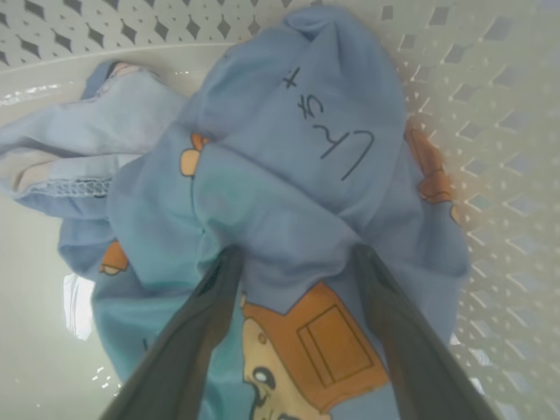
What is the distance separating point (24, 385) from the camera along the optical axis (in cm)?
14.6

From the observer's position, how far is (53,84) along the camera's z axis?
122mm

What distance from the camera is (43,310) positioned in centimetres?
14.4

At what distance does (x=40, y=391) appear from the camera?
147 millimetres

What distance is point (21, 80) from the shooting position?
0.115m

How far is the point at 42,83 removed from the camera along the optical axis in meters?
0.120

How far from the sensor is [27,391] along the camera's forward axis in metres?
0.146
